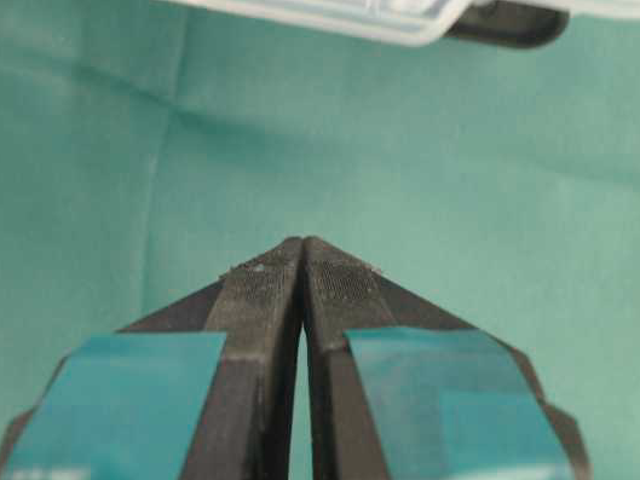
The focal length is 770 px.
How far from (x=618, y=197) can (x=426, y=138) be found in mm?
77

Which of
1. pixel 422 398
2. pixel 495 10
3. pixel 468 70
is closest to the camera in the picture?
pixel 422 398

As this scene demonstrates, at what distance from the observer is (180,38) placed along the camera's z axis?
297 mm

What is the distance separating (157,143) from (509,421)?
0.828 feet

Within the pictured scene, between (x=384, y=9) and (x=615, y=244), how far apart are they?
0.656ft

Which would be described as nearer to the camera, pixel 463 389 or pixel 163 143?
pixel 463 389

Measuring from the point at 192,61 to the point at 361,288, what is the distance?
8.23 inches

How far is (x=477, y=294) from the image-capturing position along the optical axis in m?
0.31

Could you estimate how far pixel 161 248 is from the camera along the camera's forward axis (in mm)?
311

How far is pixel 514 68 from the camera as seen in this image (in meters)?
0.29

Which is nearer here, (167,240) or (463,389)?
(463,389)

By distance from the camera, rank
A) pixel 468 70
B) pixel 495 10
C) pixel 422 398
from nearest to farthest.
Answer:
1. pixel 422 398
2. pixel 495 10
3. pixel 468 70

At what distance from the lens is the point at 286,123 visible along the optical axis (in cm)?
30.1

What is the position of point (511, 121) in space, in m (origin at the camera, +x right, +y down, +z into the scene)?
(0.073, -0.046, 0.298)

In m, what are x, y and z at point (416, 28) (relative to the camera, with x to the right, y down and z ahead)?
(0.018, -0.039, 0.142)

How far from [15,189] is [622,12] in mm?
246

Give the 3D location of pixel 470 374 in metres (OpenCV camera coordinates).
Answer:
(0.015, 0.014, 0.080)

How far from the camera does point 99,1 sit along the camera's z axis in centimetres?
29.6

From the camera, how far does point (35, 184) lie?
12.13 inches

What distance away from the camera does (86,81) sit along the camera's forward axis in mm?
301

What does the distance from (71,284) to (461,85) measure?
17.6 cm

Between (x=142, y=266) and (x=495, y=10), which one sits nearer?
(x=495, y=10)

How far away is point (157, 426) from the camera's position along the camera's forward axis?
0.07 meters
